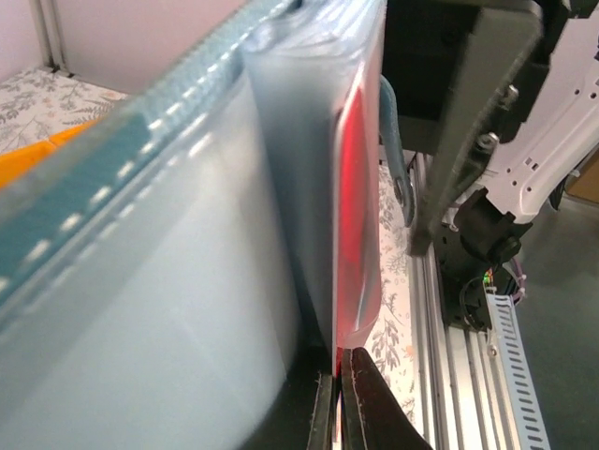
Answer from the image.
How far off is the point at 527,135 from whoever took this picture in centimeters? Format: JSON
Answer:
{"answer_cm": 45.6}
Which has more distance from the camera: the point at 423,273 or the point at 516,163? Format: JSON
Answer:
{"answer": "point at 423,273"}
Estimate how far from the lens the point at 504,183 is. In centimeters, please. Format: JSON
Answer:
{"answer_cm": 48.1}
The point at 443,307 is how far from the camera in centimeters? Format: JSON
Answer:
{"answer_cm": 55.9}
